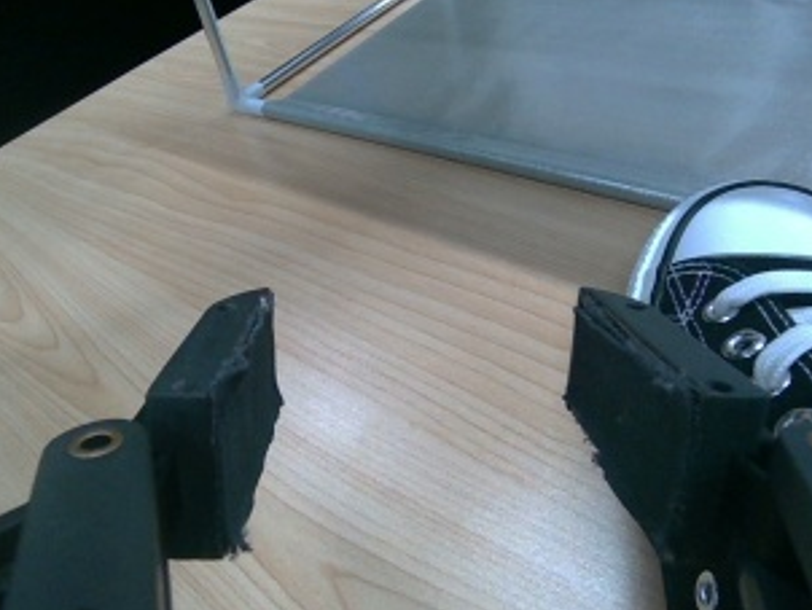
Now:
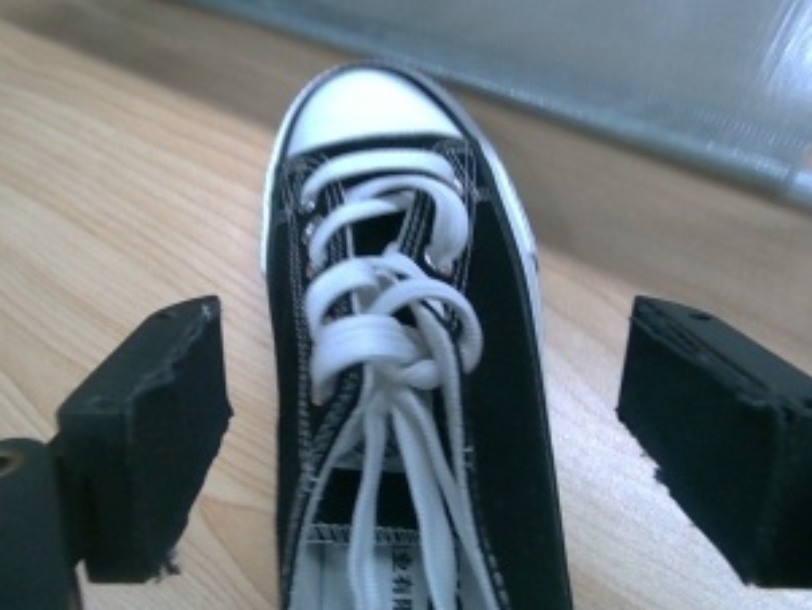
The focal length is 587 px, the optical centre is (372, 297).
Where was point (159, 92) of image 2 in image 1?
[375, 228]
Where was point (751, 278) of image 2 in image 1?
out of view
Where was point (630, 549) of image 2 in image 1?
out of view
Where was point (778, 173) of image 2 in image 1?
out of view
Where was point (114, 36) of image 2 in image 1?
[313, 175]
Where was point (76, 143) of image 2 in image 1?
[289, 276]
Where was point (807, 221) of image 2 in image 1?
out of view
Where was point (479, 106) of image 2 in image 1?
hidden
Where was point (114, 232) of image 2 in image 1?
[351, 371]
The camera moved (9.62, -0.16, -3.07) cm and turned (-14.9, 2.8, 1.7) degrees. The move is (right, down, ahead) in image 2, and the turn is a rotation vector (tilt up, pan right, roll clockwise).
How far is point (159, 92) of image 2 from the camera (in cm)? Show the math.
In image 1: (375, 228)
Lens distortion: small
With the camera's turn undone = (375, 228) rotated by (14.9, -2.8, -1.7) degrees = (341, 65)
Shift in x = 341 - 159 = 182 px
Pixels from centre = 341 - 372 = -31 px
Depth = (focal length * move right - pixels from centre * move ahead) / shift = (587 * 9.62 - (-31) * (-3.07)) / 182 = (5646.94 - 95.17) / 182 = 5551.77 / 182 = 30.5 cm
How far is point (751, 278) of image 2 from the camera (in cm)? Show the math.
In image 1: out of view, so can't triangulate
Estimated depth ≈ 19.9 cm
